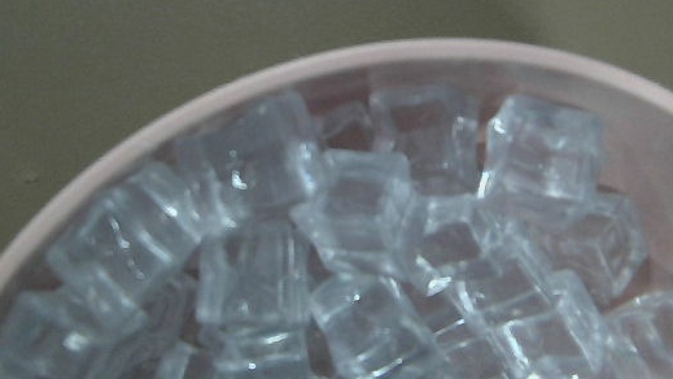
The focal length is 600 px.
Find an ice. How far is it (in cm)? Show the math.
Location: (427, 122)
Opposite edges: (375, 138), (476, 138)
Size in the image = 476 - 375 = 101 px
True size: about 2.3 cm
Depth = focal length * true size / size in the image = 600 * 2.3 / 101 = 13.7 cm
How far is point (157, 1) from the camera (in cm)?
19.2
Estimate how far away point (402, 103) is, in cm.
13.8
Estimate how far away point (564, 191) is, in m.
0.145
